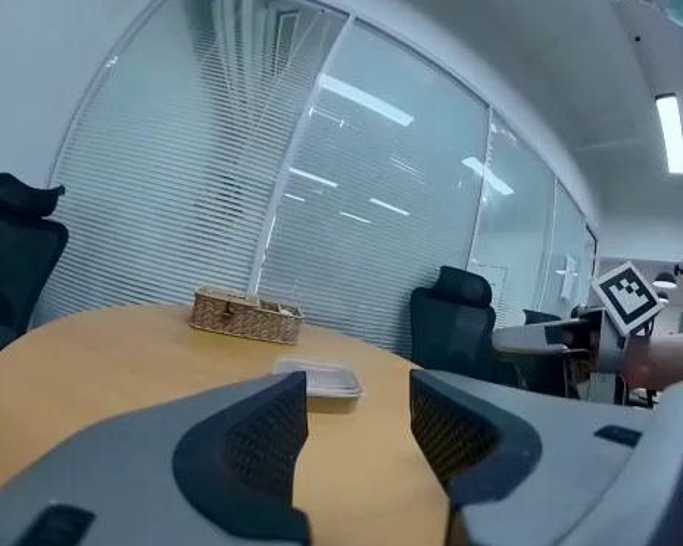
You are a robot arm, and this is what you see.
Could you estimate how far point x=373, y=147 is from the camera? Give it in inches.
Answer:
approximately 38.8 inches
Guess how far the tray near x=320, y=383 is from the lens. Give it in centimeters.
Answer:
approximately 40.9 centimeters
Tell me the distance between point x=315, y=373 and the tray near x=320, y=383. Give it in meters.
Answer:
approximately 0.041 meters
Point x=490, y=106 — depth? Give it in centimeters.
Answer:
approximately 119.0 centimeters
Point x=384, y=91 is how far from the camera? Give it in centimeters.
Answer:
approximately 96.4 centimeters
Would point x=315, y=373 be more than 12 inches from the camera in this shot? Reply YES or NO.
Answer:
YES
